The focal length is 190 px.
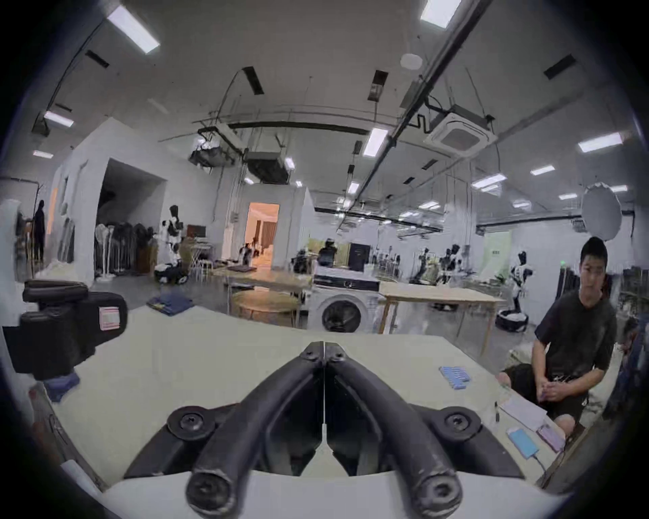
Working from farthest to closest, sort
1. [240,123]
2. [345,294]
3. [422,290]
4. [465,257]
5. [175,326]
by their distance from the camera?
[465,257]
[240,123]
[422,290]
[345,294]
[175,326]

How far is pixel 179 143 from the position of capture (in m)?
4.21

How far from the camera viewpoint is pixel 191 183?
446.6 centimetres

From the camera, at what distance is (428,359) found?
0.81m

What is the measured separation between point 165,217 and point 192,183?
1409mm

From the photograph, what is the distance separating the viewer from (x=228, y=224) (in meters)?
5.80

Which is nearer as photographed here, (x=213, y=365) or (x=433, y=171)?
(x=213, y=365)

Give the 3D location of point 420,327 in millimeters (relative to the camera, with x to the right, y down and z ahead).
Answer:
(1600, 1129, 2821)

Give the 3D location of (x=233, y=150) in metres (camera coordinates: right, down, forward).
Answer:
(-2.993, -3.579, 5.214)

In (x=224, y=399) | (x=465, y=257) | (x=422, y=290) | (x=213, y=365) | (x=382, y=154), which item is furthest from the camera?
(x=465, y=257)

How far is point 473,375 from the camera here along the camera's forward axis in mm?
617

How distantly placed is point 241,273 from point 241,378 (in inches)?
52.11

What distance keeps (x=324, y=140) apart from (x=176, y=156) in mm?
5137

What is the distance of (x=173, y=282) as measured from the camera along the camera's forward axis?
2.96 m

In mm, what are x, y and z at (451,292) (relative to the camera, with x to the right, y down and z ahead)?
(1563, 402, 2012)

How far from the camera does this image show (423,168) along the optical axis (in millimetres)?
7180

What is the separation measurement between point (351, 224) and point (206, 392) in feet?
28.21

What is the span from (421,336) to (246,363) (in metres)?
1.06

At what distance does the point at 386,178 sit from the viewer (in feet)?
27.99

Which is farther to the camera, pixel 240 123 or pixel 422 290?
pixel 240 123

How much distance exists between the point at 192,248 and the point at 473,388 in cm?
519.7

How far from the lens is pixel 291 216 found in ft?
20.94

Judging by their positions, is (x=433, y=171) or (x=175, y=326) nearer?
(x=175, y=326)
